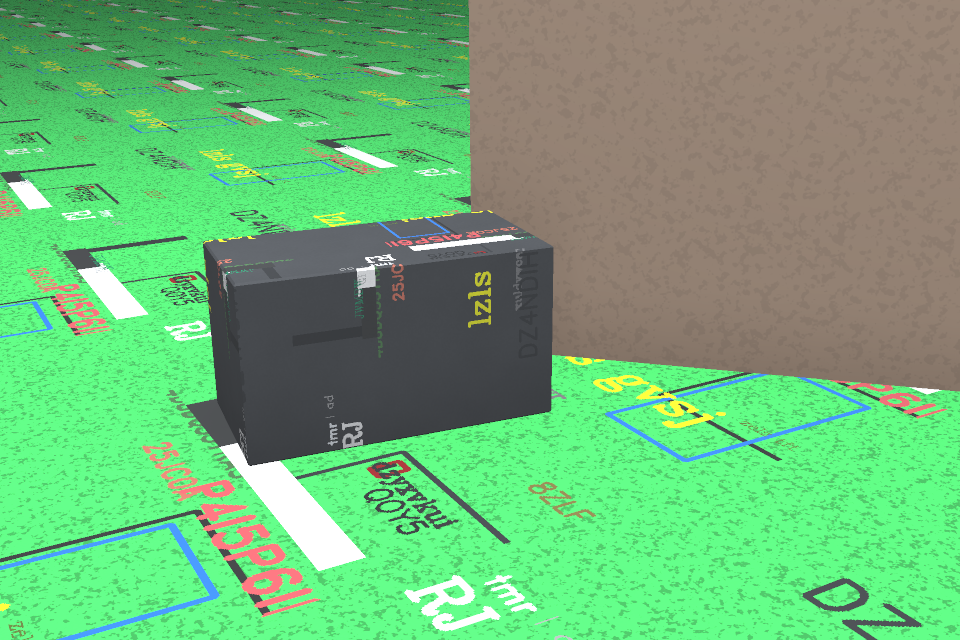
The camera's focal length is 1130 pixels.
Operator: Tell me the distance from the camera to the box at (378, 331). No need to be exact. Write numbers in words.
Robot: four hundred twenty-six millimetres
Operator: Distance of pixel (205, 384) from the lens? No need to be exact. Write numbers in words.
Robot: four hundred ninety-nine millimetres
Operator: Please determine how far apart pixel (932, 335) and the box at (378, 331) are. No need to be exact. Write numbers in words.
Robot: two hundred thirty-seven millimetres
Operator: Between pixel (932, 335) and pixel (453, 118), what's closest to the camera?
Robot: pixel (932, 335)
